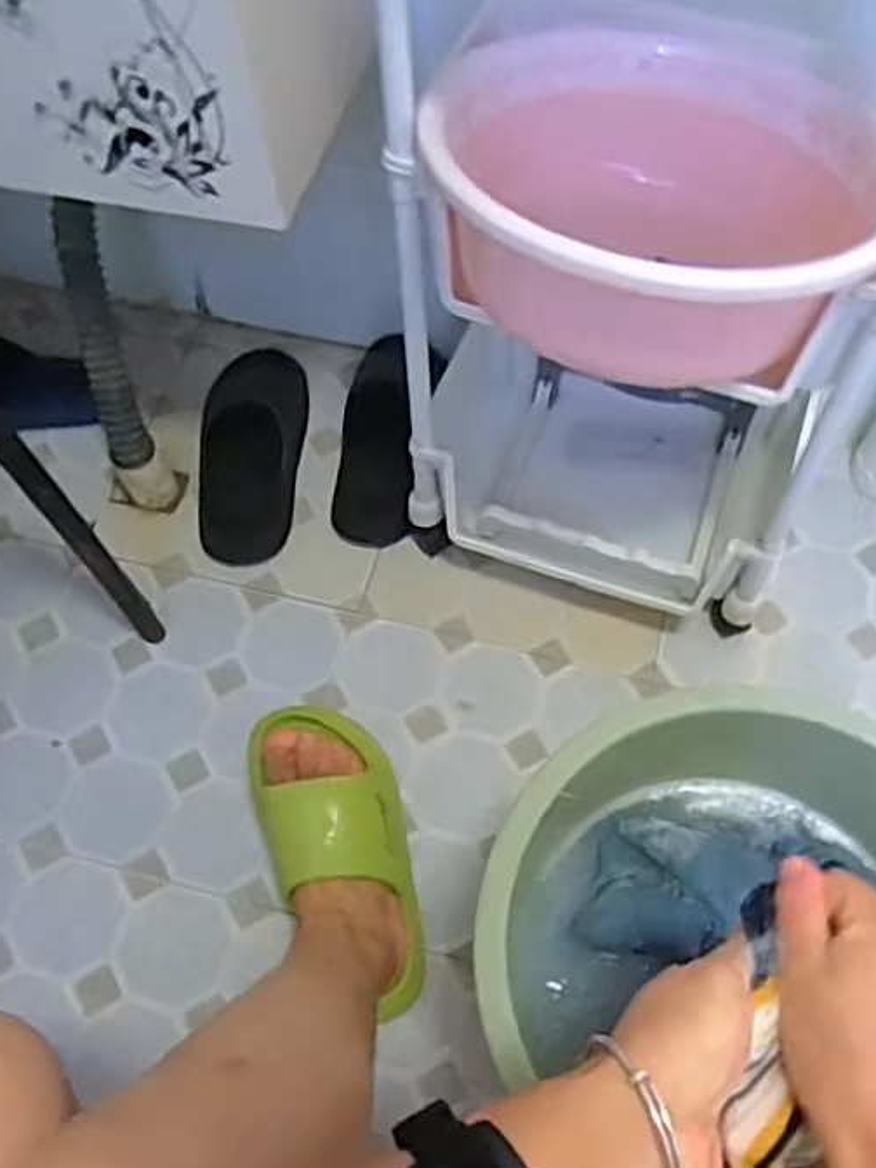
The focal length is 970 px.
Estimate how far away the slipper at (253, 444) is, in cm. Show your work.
Edges: (270, 347), (234, 567)
Actual span parallel to the image plane ≈ 23.0 cm
Span in pixels = √((270 - 234)² + (567 - 347)²) = 223 px
Depth = focal length · actual span / span in pixels = 970 · 23.0 / 223 = 100.0 cm
